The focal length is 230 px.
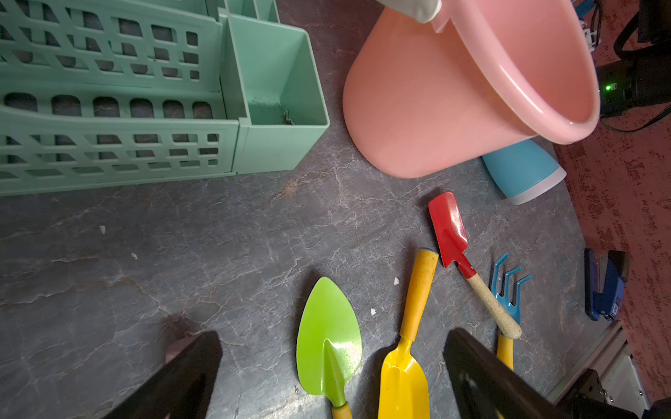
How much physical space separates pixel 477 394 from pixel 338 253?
0.195 metres

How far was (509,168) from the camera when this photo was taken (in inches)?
15.89

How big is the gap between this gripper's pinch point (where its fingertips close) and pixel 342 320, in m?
0.159

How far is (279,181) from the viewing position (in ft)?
0.835

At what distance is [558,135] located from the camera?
16.3 centimetres

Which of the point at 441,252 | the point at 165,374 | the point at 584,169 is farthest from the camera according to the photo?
the point at 584,169

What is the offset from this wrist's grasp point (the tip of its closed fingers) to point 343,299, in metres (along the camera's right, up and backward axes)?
(0.011, -0.038, -0.148)

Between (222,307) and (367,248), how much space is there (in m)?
0.164

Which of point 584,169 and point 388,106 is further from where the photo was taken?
point 584,169

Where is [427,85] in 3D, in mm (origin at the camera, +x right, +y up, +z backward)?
(75, 91, -187)

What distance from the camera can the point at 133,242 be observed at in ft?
0.617

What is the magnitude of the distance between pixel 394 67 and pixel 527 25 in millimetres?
187

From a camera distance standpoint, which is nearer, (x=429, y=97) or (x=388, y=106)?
(x=429, y=97)

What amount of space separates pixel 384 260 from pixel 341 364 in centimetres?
11.8

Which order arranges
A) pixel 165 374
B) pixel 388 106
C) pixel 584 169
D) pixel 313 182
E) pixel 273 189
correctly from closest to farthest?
pixel 165 374 → pixel 388 106 → pixel 273 189 → pixel 313 182 → pixel 584 169

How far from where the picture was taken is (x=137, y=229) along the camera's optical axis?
0.191 m

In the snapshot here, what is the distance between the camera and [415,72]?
0.620ft

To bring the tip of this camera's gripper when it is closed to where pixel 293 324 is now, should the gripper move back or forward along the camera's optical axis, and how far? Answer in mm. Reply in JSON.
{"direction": "forward", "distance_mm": 135}

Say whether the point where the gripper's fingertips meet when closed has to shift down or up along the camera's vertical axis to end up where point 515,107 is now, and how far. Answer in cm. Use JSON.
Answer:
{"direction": "up", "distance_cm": 11.1}

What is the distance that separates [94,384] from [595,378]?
728 mm

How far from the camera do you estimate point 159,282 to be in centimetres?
19.0

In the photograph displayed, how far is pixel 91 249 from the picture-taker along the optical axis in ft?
0.578

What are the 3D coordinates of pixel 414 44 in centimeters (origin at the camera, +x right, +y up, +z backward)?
(6.3, 11.7, -18.0)

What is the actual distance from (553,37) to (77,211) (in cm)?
46.5

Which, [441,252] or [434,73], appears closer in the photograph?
[434,73]

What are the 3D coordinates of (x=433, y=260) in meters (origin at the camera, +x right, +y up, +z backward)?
(0.122, -0.060, -0.286)

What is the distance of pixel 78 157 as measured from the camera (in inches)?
5.76
